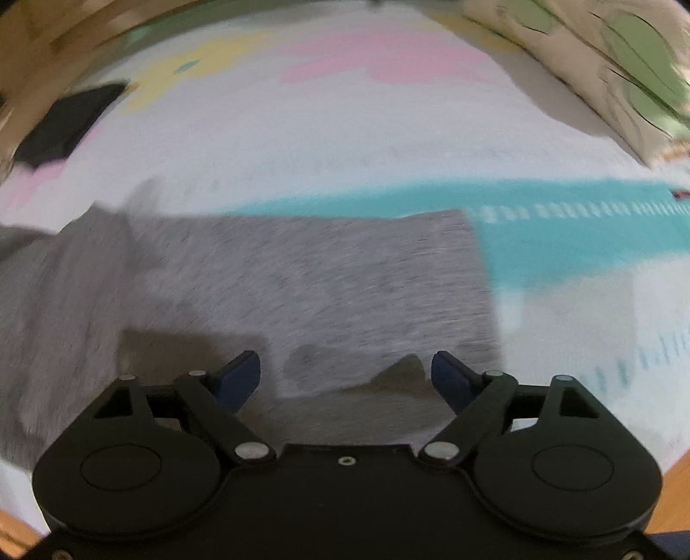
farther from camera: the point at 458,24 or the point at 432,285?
point at 458,24

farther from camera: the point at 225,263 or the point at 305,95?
point at 305,95

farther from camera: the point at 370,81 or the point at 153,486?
point at 370,81

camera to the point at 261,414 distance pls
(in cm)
16.4

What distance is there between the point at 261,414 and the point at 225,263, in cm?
10.3

